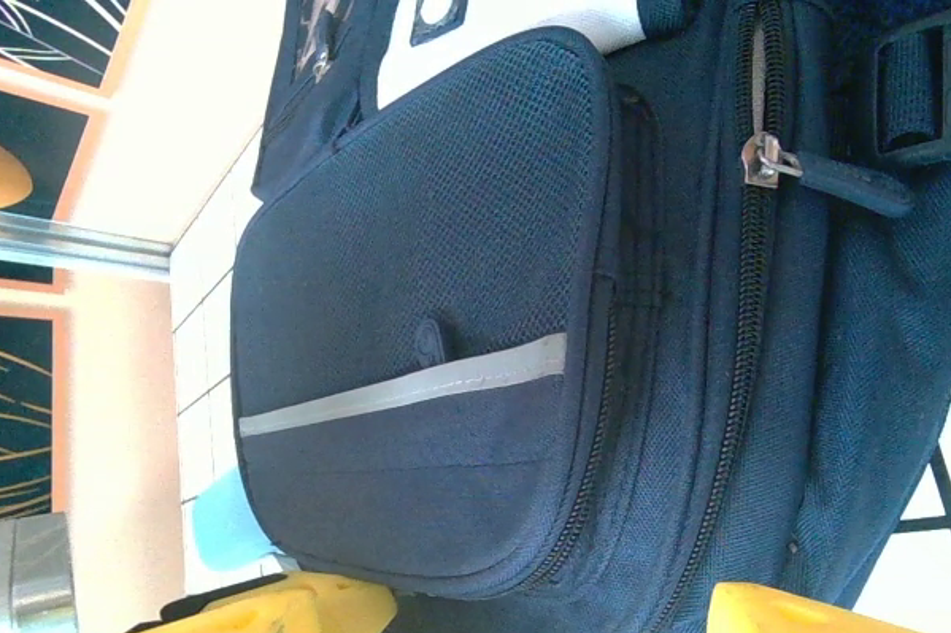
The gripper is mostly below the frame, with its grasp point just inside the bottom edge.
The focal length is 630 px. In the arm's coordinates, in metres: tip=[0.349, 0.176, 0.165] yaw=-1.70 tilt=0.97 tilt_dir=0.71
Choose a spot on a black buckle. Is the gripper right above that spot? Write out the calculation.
Black buckle: pixel (947, 56)
Spot straight below the gripper: (776, 554)
Offset right in the image ≈ 0.042 m
Offset up in the image ≈ 0.111 m
Image right, in the arm's axes = (cos(yaw), sin(yaw)) = (cos(-1.70), sin(-1.70)) = (-0.129, -0.992)
Image up, in the arm's axes = (-sin(yaw), cos(yaw)) = (0.992, -0.129)
Move = offset right · image right + offset up · image up = 0.042 · (-0.129, -0.992) + 0.111 · (0.992, -0.129) = (0.105, -0.056) m
New position = tip + move = (0.349, 0.176) + (0.105, -0.056) = (0.454, 0.120) m
Length of the move = √(0.105² + (-0.056)²) = 0.119 m
Lined up (within 0.02 m)? 0.119 ≥ 0.02, so no
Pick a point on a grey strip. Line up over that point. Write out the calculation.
Grey strip: pixel (526, 364)
Spot straight below the gripper: (776, 554)
Offset right in the image ≈ -0.039 m
Offset up in the image ≈ 0.047 m
Image right, in the arm's axes = (cos(yaw), sin(yaw)) = (cos(-1.70), sin(-1.70)) = (-0.129, -0.992)
Image up, in the arm's axes = (-sin(yaw), cos(yaw)) = (0.992, -0.129)
Move = offset right · image right + offset up · image up = -0.039 · (-0.129, -0.992) + 0.047 · (0.992, -0.129) = (0.052, 0.033) m
New position = tip + move = (0.349, 0.176) + (0.052, 0.033) = (0.401, 0.209) m
Length of the move = √(0.052² + 0.033²) = 0.062 m
Lined up to begin with (within 0.02 m)? 0.062 ≥ 0.02, so no
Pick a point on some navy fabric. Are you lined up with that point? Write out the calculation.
Navy fabric: pixel (543, 563)
Spot straight below the gripper: (776, 554)
Offset right in the image ≈ -0.041 m
Offset up in the image ≈ -0.002 m
Image right, in the arm's axes = (cos(yaw), sin(yaw)) = (cos(-1.70), sin(-1.70)) = (-0.129, -0.992)
Image up, in the arm's axes = (-sin(yaw), cos(yaw)) = (0.992, -0.129)
Move = offset right · image right + offset up · image up = -0.041 · (-0.129, -0.992) + (-0.002) · (0.992, -0.129) = (0.003, 0.041) m
New position = tip + move = (0.349, 0.176) + (0.003, 0.041) = (0.352, 0.217) m
Length of the move = √(0.003² + 0.041²) = 0.041 m
Lined up (within 0.02 m)? 0.041 ≥ 0.02, so no
